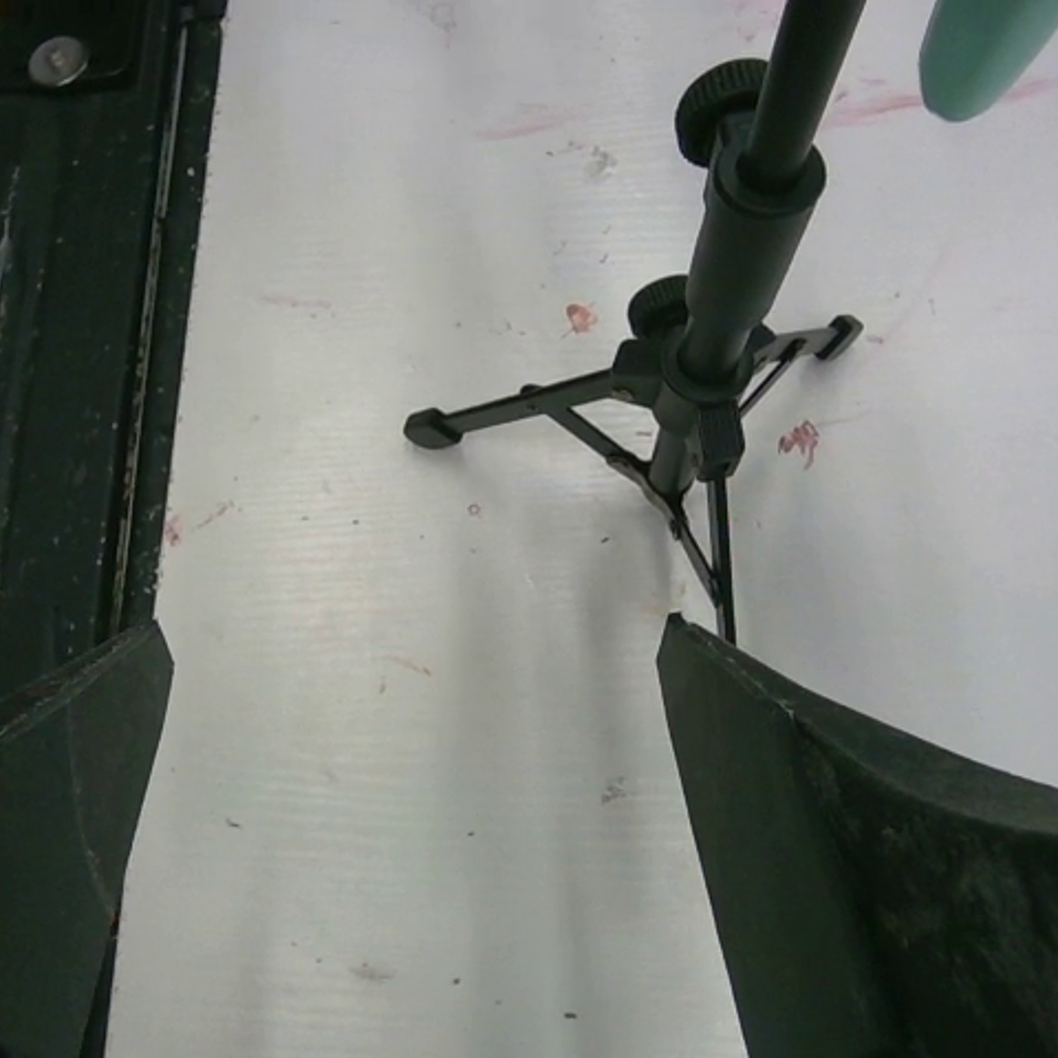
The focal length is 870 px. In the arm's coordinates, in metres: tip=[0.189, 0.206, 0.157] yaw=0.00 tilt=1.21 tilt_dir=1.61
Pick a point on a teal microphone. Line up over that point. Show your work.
Teal microphone: at (981, 42)
Spot straight below the gripper: (475, 739)
Error right in the picture ≈ 0.112 m
Error up in the picture ≈ 0.112 m
Picture right, in the arm's axes = (cos(yaw), sin(yaw)) = (cos(0.00), sin(0.00)) = (1.000, 0.000)
Picture up, in the arm's axes = (-sin(yaw), cos(yaw)) = (0.000, 1.000)
Move = error right · picture right + error up · picture up = 0.112 · (1.000, 0.000) + 0.112 · (0.000, 1.000) = (0.112, 0.112) m
New position = tip + move = (0.189, 0.206) + (0.112, 0.112) = (0.301, 0.318) m
Distance to move = √(0.112² + 0.112²) = 0.158 m
Lined up before the move (within 0.02 m)? 0.158 ≥ 0.02, so no
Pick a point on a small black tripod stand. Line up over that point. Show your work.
Small black tripod stand: at (697, 351)
Spot straight below the gripper: (475, 739)
Error right in the picture ≈ 0.060 m
Error up in the picture ≈ 0.071 m
Picture right, in the arm's axes = (cos(yaw), sin(yaw)) = (cos(0.00), sin(0.00)) = (1.000, 0.000)
Picture up, in the arm's axes = (-sin(yaw), cos(yaw)) = (0.000, 1.000)
Move = error right · picture right + error up · picture up = 0.060 · (1.000, 0.000) + 0.071 · (0.000, 1.000) = (0.060, 0.071) m
New position = tip + move = (0.189, 0.206) + (0.060, 0.071) = (0.249, 0.277) m
Distance to move = √(0.060² + 0.071²) = 0.093 m
Lined up before the move (within 0.02 m)? 0.093 ≥ 0.02, so no
